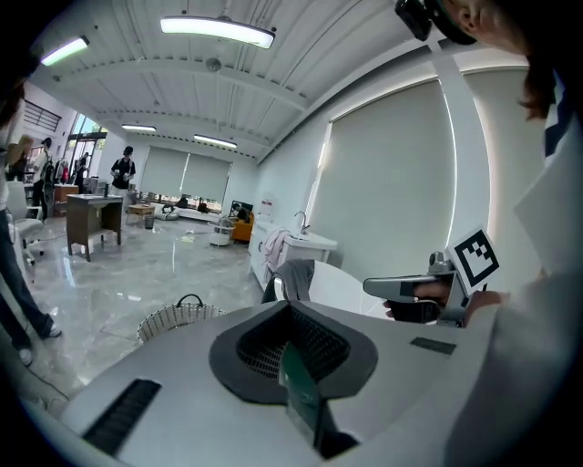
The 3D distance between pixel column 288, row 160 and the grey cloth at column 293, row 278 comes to 252cm.
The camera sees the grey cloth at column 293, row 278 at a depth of 78cm.
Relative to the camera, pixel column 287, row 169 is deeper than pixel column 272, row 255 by 147cm.
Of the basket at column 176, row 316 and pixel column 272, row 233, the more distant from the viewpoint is pixel column 272, row 233.
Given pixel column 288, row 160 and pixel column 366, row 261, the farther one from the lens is pixel column 288, row 160.
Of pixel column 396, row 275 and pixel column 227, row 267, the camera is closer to pixel column 396, row 275.
